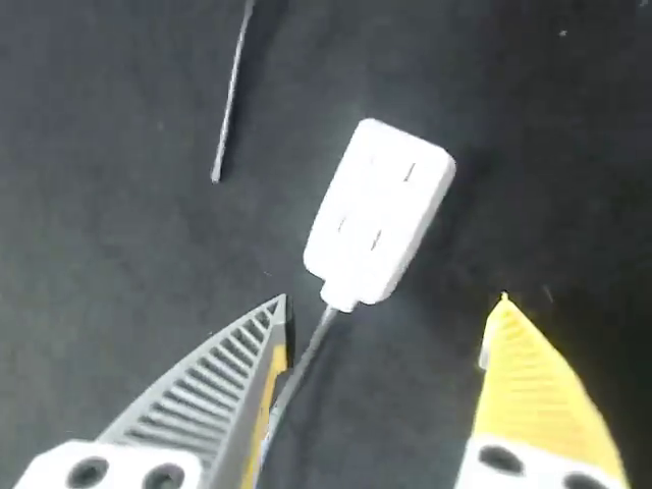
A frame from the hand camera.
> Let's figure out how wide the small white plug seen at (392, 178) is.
1.3 in
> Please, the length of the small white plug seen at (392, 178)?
2.2 in
